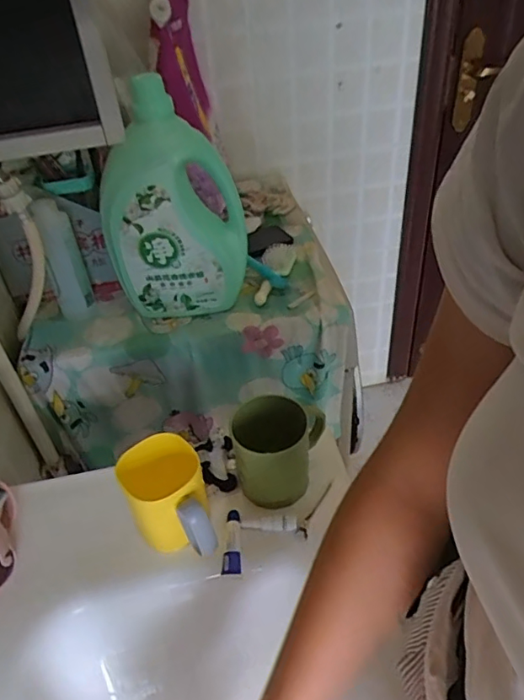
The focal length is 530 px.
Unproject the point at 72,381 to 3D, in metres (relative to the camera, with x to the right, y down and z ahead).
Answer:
(-0.317, 0.053, 0.888)

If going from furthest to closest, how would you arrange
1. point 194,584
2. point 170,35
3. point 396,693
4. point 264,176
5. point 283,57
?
1. point 264,176
2. point 283,57
3. point 170,35
4. point 194,584
5. point 396,693

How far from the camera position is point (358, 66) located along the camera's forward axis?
1.196 m

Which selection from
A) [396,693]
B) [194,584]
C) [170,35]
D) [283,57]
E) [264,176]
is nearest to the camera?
[396,693]

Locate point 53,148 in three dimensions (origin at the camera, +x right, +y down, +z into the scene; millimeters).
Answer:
(-148, -143, 378)

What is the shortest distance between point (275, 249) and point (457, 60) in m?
0.679

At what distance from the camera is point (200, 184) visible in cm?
103.3

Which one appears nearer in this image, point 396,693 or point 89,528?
point 396,693

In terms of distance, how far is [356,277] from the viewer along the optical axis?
1.589 metres

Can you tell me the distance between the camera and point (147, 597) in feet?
1.834

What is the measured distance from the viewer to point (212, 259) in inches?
33.74

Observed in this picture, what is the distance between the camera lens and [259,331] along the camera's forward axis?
0.895 meters

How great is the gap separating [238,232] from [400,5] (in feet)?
2.222

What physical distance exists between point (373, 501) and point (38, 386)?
0.682 meters

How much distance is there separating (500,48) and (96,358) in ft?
3.673

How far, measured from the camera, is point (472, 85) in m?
1.239

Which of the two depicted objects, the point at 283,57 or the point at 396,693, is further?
the point at 283,57

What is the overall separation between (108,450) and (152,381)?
0.183m

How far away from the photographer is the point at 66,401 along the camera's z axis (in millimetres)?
912

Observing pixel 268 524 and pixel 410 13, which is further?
pixel 410 13

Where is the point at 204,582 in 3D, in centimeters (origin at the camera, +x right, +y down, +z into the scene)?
(-6.1, 24.7, 56.7)

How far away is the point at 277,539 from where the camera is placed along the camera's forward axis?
22.67 inches

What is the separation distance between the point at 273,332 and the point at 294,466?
36.4 centimetres
